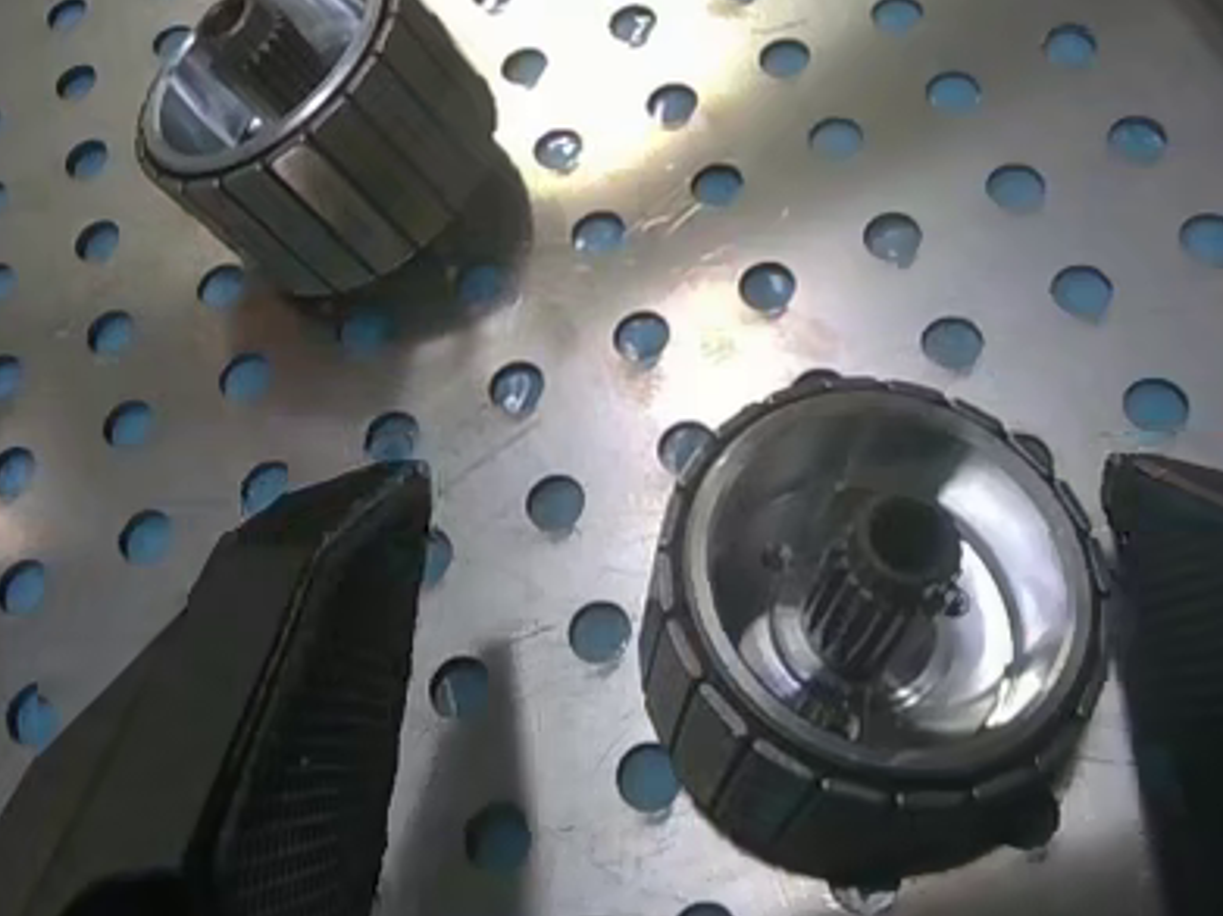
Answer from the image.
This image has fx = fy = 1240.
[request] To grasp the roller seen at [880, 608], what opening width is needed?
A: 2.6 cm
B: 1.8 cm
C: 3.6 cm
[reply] C
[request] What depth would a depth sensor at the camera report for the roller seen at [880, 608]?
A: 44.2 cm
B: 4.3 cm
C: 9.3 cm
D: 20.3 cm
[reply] C
